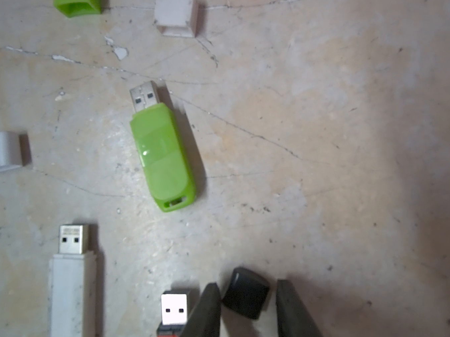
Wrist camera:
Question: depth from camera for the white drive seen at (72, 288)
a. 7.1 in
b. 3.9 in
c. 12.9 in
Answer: b

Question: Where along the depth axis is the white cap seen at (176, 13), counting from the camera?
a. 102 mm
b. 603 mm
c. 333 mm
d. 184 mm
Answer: a

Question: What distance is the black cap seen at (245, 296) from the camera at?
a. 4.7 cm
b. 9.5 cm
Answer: b

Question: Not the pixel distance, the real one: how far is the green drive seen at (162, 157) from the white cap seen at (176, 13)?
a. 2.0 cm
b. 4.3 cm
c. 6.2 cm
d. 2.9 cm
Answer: c

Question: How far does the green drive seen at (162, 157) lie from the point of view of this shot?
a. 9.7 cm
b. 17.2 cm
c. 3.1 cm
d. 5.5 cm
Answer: a

